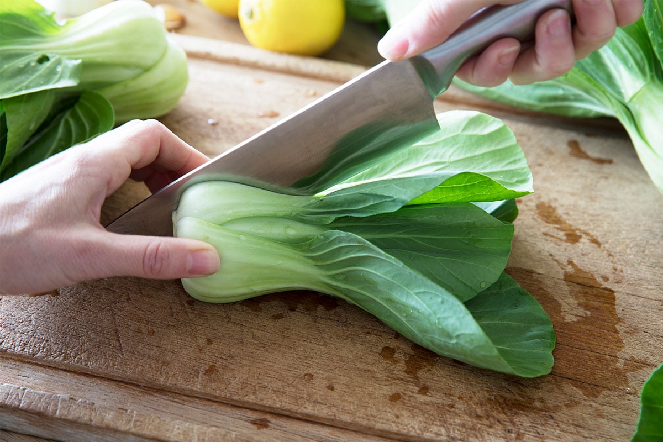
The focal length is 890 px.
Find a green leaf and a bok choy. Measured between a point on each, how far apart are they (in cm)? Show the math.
Green leaf: pixel (377, 293), depth ≈ 43.0 cm
Bok choy: pixel (390, 243), depth ≈ 45.5 cm
Offset in the image plane ≈ 2.5 cm
Depth offset = 45.5 − 43.0 = 2.5 cm
Straight-line distance = √(offset in the image plane² + depth offset²) = √(2.5² + 2.5²) = 3.5 cm
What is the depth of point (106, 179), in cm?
43.3
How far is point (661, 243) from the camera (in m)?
0.501
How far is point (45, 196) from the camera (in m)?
0.416
